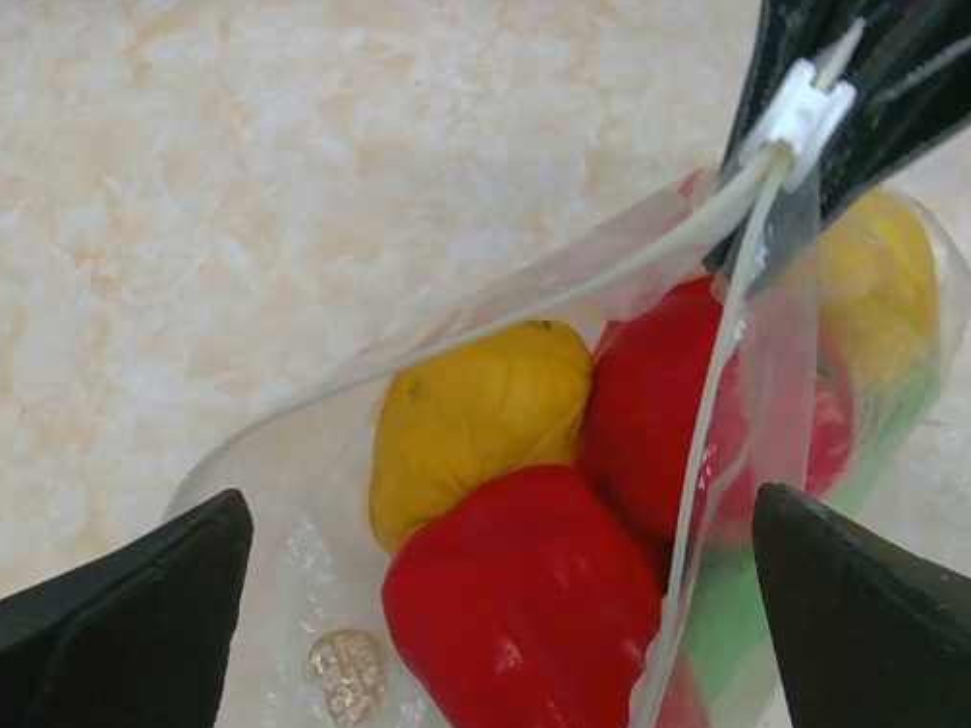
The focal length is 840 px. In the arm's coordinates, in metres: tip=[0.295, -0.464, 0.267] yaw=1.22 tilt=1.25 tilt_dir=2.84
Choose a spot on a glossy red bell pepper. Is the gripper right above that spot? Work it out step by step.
Glossy red bell pepper: at (524, 601)
Going straight down, the gripper lands at: (542, 565)
Gap right in the image ≈ -0.005 m
Gap up in the image ≈ -0.008 m
Image right, in the arm's axes = (cos(yaw), sin(yaw)) = (cos(1.22), sin(1.22)) = (0.344, 0.939)
Image up, in the arm's axes = (-sin(yaw), cos(yaw)) = (-0.939, 0.344)
Move = gap right × image right + gap up × image up = -0.005 × (0.344, 0.939) + (-0.008) × (-0.939, 0.344) = (0.006, -0.007) m
Goal = tip + move = (0.295, -0.464) + (0.006, -0.007) = (0.301, -0.471) m
Distance to move = √(0.006² + (-0.007)²) = 0.009 m
Lined up (within 0.02 m)? 0.009 < 0.02, so yes
